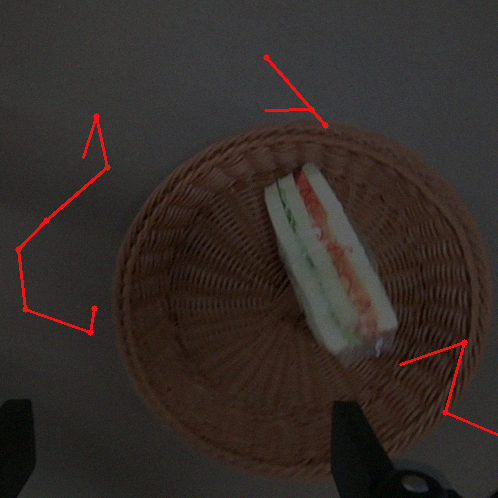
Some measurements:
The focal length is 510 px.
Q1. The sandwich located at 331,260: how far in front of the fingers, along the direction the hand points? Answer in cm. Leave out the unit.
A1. 18.6

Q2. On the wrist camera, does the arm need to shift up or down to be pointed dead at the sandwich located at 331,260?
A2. up

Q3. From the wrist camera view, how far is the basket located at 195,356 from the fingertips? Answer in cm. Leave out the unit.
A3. 29.2

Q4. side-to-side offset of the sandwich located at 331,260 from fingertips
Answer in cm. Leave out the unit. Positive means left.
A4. -8.6

